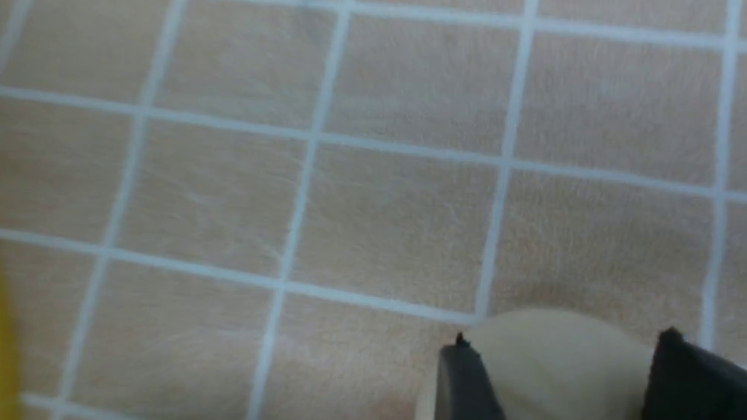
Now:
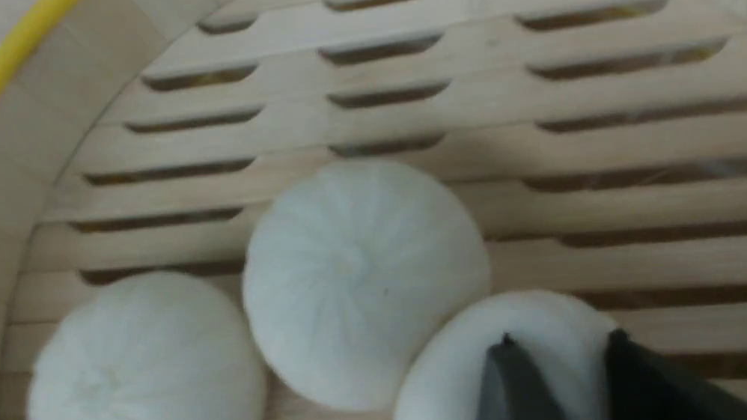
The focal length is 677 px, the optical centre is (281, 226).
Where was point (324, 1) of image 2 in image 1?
out of view
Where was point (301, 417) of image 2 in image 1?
out of view
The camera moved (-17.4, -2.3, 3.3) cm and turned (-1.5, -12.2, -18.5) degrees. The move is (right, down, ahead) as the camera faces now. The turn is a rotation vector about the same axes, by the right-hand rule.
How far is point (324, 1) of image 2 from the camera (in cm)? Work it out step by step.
Match in image 1: out of view, so can't triangulate
Estimated depth ~ 19.2 cm
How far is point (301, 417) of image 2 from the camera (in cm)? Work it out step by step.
Match in image 1: out of view, so can't triangulate
Estimated depth ~ 15.3 cm
